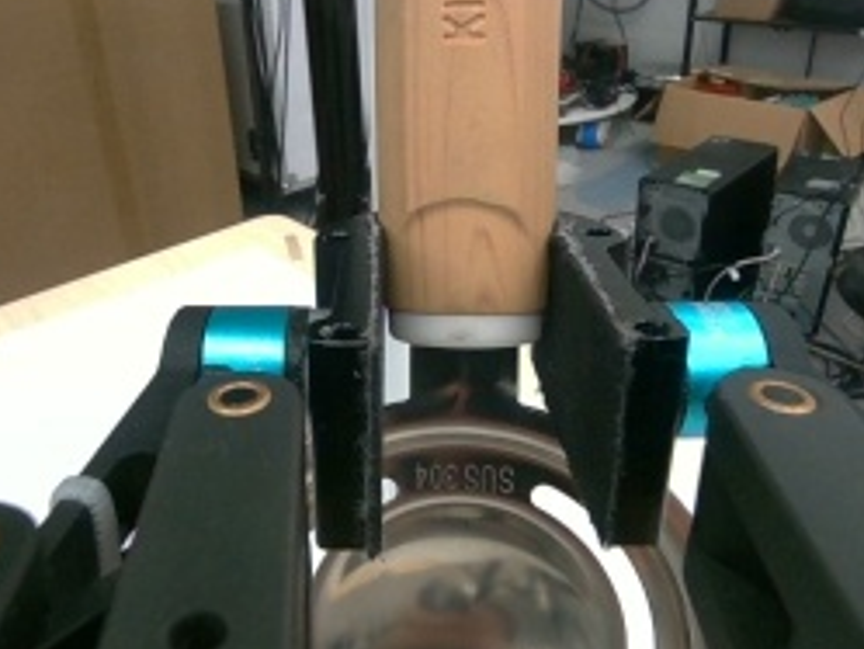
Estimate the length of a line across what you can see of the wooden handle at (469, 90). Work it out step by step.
True size: about 2.3 cm
Edge pixels: (379, 90), (553, 90)
Apparent size = 553 - 379 = 174 px
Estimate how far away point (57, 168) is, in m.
1.863
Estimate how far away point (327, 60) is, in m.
1.482
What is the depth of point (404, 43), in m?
0.095
